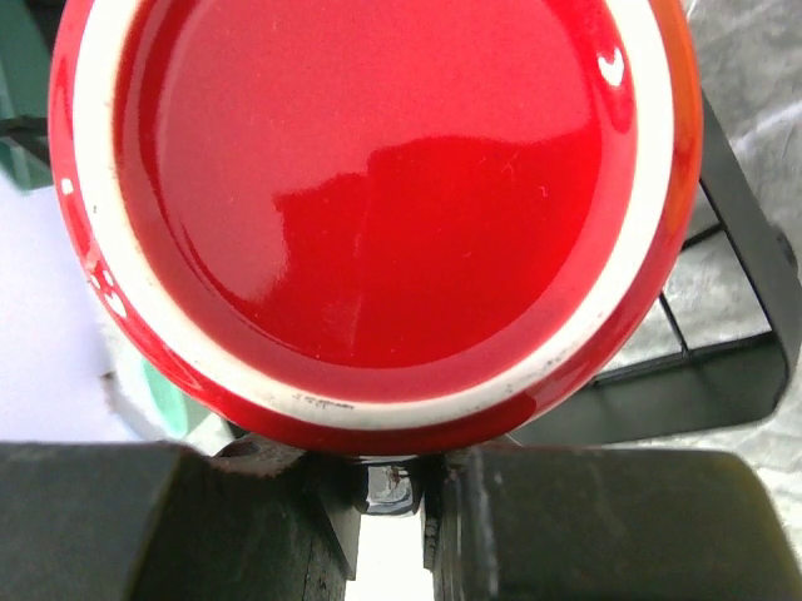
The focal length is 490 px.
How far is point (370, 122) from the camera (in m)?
0.076
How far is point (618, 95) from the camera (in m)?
0.072
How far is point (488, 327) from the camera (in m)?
0.078
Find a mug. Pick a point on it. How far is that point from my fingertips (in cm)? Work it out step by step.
Where the fingertips would meet: at (392, 359), depth ≈ 14.9 cm
Mug: at (380, 226), depth ≈ 7.8 cm
Forward = object depth - fingertip depth = 7.8 - 14.9 = -7.1 cm
Right of the fingertips ≈ 0.1 cm
Down from the fingertips ≈ -3.0 cm
Total distance = sqrt(forward^2 + right^2 + down^2) = sqrt((-7.1)^2 + 0.1^2 + (-3.0)^2) = 7.7 cm
